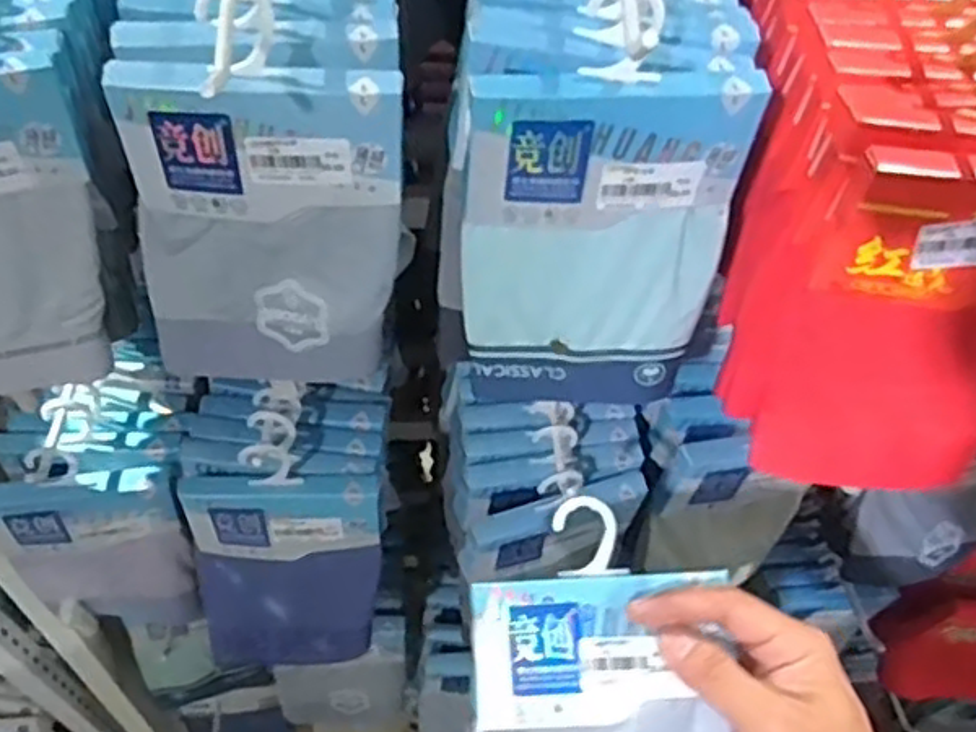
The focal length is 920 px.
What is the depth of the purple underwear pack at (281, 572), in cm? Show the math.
Endpoints: (183, 515), (385, 515)
Physical size ≈ 13.8 cm
Size in pixels = 385 − 183 = 202 px
Depth = focal length × physical size ÷ size in pixels = 920 × 13.8 ÷ 202 = 62.9 cm
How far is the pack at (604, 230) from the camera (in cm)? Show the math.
Endpoints: (444, 212), (731, 212)
Physical size ≈ 13.0 cm
Size in pixels = 731 − 444 = 287 px
Depth = focal length × physical size ÷ size in pixels = 920 × 13.0 ÷ 287 = 41.7 cm
